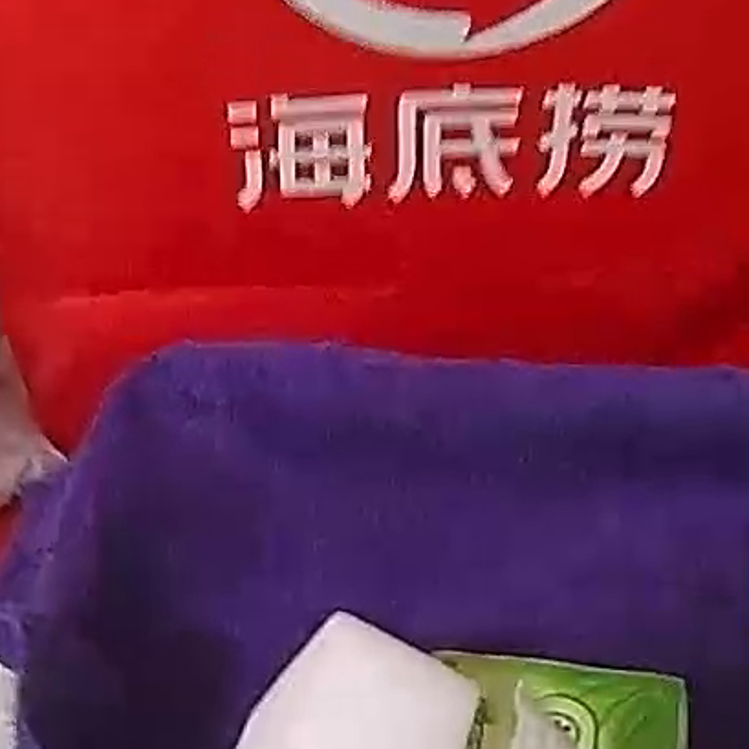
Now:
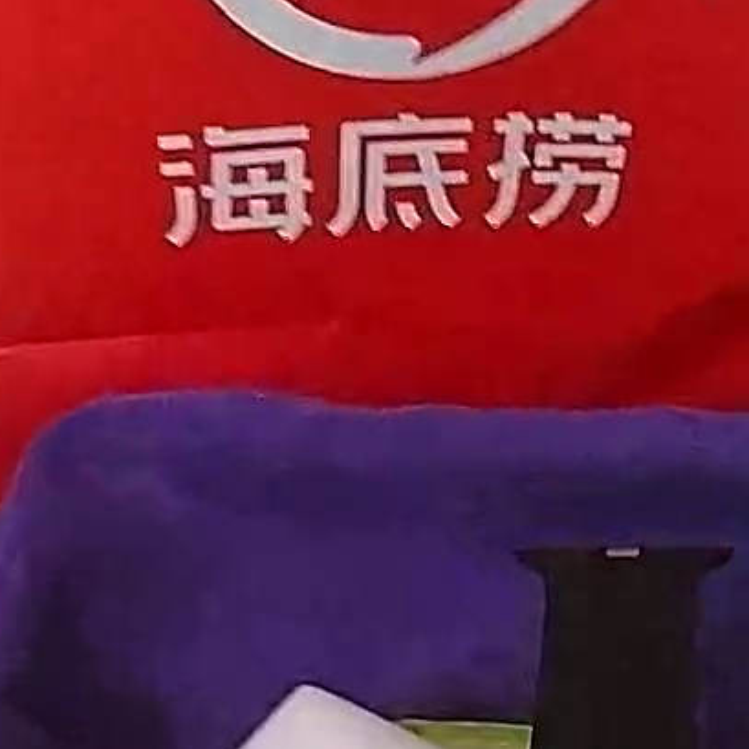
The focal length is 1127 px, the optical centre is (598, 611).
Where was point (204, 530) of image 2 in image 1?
[269, 470]
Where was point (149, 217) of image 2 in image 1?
[219, 180]
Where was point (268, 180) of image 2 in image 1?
[330, 147]
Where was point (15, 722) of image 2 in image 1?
[80, 645]
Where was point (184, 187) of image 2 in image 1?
[251, 153]
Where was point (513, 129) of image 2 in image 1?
[562, 101]
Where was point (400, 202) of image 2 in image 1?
[455, 169]
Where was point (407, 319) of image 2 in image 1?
[464, 278]
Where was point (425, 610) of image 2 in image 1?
[474, 552]
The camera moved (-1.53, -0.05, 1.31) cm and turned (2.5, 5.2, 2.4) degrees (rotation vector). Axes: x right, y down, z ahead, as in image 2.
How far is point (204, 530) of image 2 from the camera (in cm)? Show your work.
In image 1: (269, 470)
Lens distortion: too large to triangulate
Estimated depth ≈ 24.1 cm
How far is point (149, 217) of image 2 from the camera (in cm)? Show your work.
In image 1: (219, 180)
Lens distortion: too large to triangulate
Estimated depth ≈ 20.6 cm
